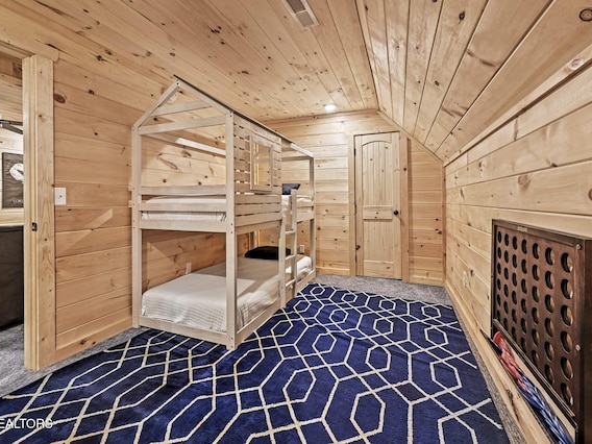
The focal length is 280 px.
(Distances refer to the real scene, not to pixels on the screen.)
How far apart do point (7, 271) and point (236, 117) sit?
228cm

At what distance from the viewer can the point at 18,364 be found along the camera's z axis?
1.78m

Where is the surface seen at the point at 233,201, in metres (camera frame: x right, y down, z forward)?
(-0.45, -0.15, 1.99)

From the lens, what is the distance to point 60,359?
6.05 feet

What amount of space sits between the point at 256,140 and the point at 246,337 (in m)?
1.58

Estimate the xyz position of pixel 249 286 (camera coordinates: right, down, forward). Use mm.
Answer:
(-415, 570, 2474)

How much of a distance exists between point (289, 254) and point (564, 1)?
3.15 metres

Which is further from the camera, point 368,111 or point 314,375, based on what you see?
point 368,111

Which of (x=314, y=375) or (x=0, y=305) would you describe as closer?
(x=314, y=375)

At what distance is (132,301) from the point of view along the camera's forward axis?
7.70 ft

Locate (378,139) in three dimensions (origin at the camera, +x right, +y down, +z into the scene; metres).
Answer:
(1.13, -1.14, 3.84)

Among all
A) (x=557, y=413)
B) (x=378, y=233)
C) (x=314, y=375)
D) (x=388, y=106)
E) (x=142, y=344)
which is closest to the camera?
(x=557, y=413)

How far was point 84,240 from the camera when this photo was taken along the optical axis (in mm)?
2006

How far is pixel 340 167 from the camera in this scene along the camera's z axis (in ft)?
13.2

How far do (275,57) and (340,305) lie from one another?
7.87 feet

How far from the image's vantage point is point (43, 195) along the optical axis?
5.70ft

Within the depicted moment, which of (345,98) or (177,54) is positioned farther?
(345,98)

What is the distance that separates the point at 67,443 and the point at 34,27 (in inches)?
90.4

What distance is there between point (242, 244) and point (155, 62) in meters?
2.53

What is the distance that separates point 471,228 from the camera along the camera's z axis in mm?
2239

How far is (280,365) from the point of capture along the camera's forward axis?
1813 mm

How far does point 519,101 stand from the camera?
4.26 ft

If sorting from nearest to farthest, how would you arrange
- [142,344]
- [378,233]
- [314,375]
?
[314,375]
[142,344]
[378,233]
